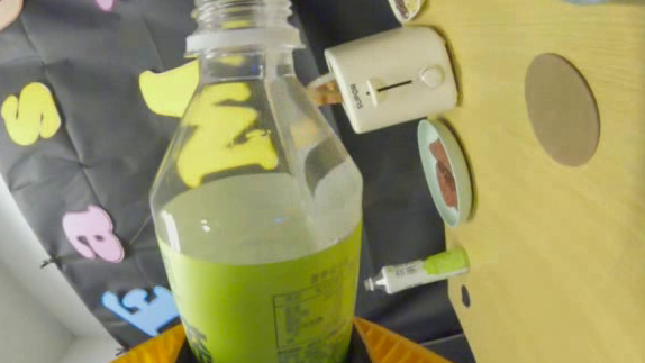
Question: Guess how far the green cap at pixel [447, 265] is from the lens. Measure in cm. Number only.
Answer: 71.6

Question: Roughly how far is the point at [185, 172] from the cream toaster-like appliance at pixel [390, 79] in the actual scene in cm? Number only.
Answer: 45.1

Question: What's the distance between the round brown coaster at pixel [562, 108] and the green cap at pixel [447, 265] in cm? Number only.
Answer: 53.8

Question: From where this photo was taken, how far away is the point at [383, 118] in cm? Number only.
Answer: 51.9

